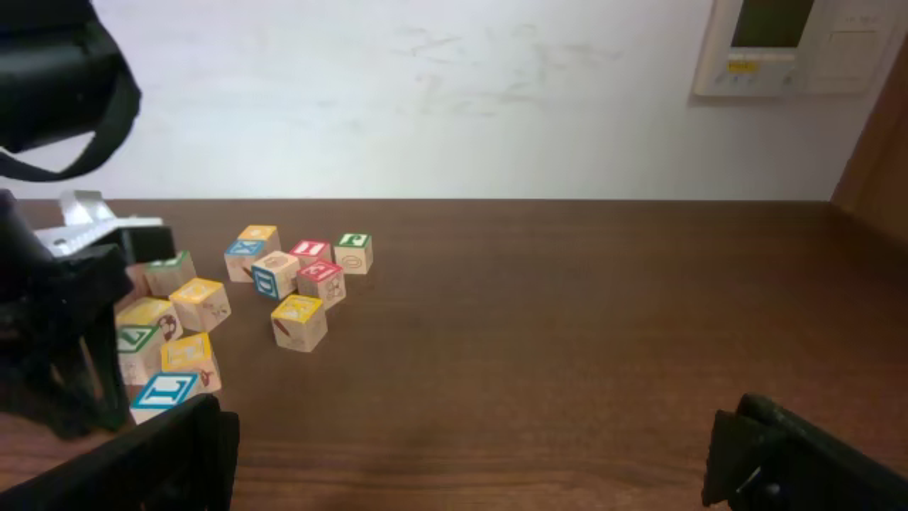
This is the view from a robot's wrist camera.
Tell me which is closer to the gripper's fingertips, the red-faced cube at 319,277 or the blue-faced cube at 172,388.
The blue-faced cube.
is the green-faced cube at 355,246 down or up from the blue-faced cube at 172,388 in the photo? one word answer
Up.
which direction in depth does the blue-faced cube at 172,388 travel to get to the green-faced cube at 355,246: farther from the camera or closer to it?
Farther.
In the picture, is the blue-faced cube at 172,388 further left or further right than the green-faced cube at 355,246?
Left.
